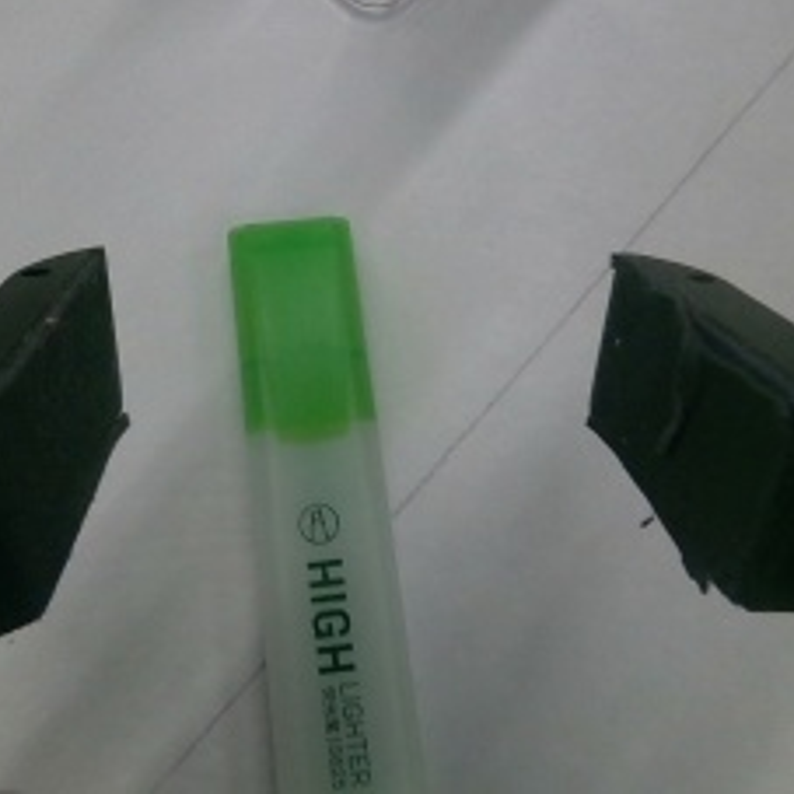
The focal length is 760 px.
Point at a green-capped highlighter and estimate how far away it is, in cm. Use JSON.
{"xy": [348, 732], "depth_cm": 12.6}
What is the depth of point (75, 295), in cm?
9.5
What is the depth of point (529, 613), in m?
0.143
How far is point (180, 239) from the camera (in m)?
0.154
